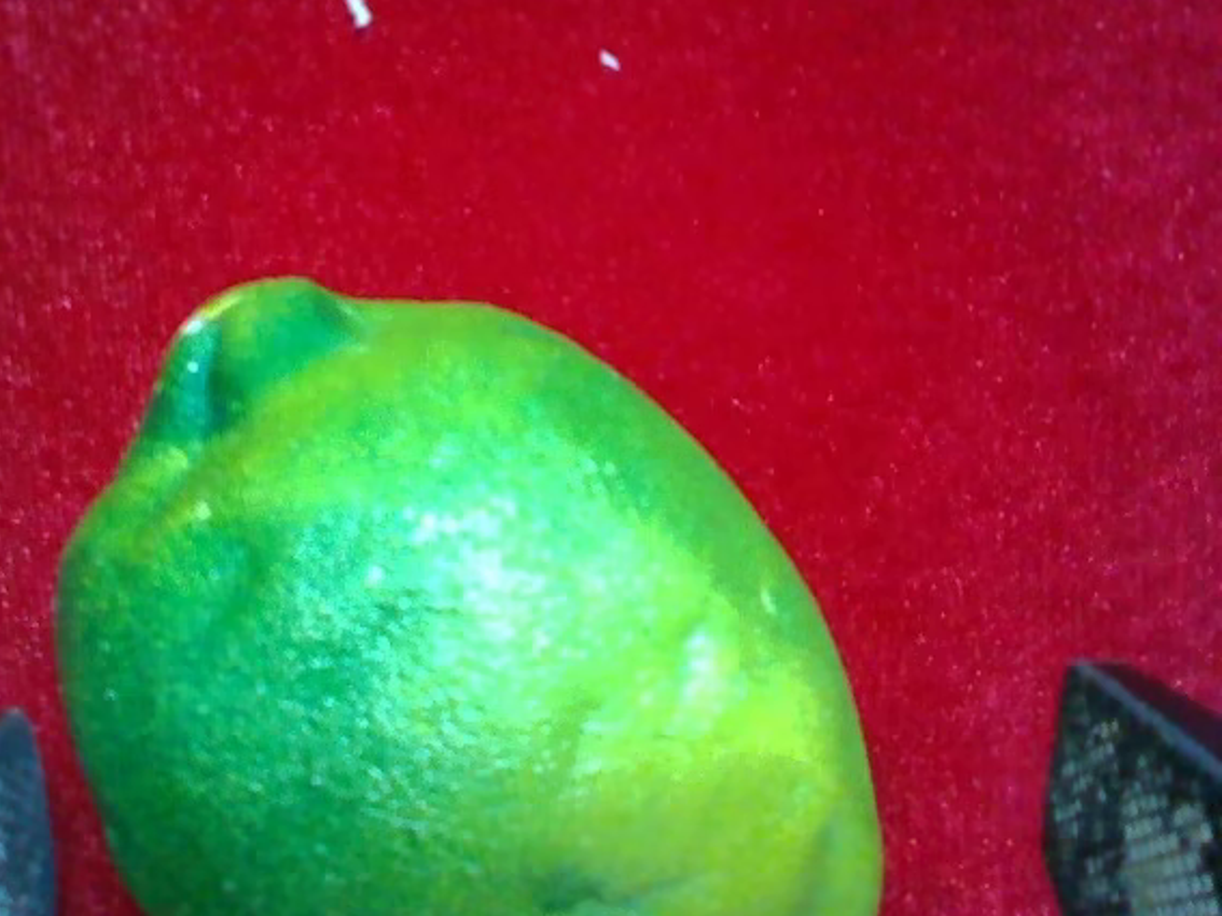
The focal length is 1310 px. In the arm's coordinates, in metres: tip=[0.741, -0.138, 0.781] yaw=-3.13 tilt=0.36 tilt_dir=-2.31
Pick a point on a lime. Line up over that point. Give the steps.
Lime: at (460, 632)
Where the gripper would land: (564, 753)
Offset right in the picture ~ -0.016 m
Offset up in the picture ~ 0.019 m
Picture right, in the arm's axes = (cos(yaw), sin(yaw)) = (cos(-3.13), sin(-3.13)) = (-1.000, -0.012)
Picture up, in the arm's axes = (-sin(yaw), cos(yaw)) = (0.012, -1.000)
Move = offset right * picture right + offset up * picture up = -0.016 * (-1.000, -0.012) + 0.019 * (0.012, -1.000) = (0.016, -0.019) m
New position = tip + move = (0.741, -0.138) + (0.016, -0.019) = (0.757, -0.157) m
Length of the move = sqrt(0.016**2 + (-0.019)**2) = 0.025 m
Lined up to begin with (within 0.02 m)? 0.025 >= 0.02, so no
